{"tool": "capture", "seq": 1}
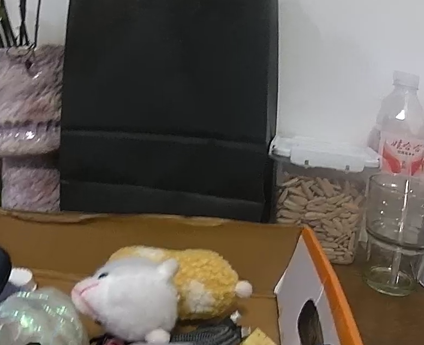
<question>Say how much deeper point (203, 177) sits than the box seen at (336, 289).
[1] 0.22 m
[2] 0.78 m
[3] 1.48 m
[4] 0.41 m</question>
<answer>1</answer>
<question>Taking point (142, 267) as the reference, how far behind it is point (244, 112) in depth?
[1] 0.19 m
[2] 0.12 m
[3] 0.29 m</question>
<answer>1</answer>
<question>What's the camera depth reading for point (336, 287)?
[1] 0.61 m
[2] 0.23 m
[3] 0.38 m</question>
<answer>2</answer>
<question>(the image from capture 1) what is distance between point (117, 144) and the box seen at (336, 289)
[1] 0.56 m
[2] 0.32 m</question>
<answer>2</answer>
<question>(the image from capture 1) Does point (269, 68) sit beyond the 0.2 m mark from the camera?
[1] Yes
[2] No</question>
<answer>1</answer>
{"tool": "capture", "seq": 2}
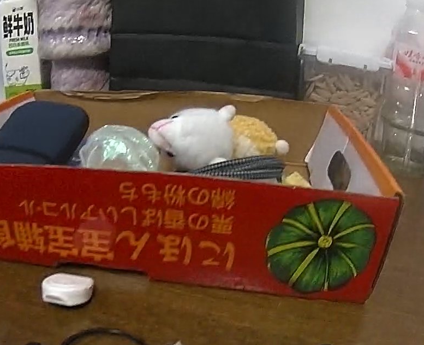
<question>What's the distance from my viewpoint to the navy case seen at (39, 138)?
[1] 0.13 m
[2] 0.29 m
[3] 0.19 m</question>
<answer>2</answer>
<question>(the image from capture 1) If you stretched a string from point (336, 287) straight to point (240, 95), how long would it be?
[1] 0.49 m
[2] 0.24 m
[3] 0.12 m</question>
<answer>2</answer>
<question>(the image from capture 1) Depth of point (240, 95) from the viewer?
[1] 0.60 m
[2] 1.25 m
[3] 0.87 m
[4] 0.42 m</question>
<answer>4</answer>
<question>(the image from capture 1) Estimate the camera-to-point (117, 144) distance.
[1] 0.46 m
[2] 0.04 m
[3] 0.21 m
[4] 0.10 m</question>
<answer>1</answer>
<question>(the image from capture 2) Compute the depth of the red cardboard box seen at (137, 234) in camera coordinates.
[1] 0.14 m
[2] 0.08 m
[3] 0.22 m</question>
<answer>3</answer>
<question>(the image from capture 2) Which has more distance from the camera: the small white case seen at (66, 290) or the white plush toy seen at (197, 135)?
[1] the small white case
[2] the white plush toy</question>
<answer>2</answer>
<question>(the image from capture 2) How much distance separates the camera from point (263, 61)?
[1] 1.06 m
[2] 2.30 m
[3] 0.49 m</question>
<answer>3</answer>
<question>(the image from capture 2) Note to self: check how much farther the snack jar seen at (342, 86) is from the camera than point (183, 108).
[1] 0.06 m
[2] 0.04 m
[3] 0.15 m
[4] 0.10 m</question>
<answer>1</answer>
